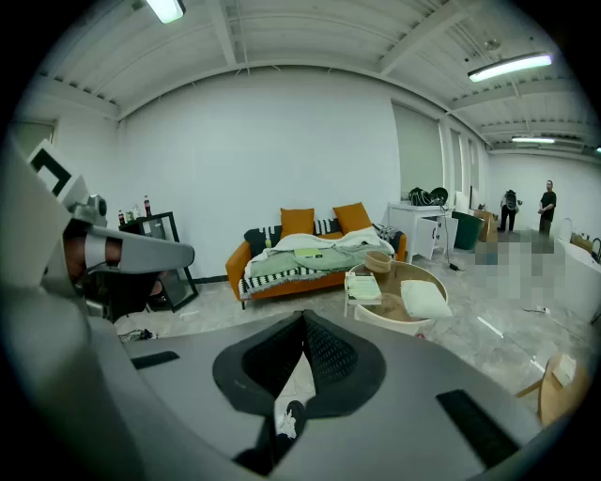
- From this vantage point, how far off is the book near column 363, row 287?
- About 2.3 feet.
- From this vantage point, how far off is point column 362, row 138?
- About 5.0 feet.
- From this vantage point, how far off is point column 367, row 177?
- About 5.5 feet.
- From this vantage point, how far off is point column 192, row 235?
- About 5.0 feet.
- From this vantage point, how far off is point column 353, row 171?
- About 5.4 feet.
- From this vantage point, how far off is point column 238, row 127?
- About 4.2 feet.
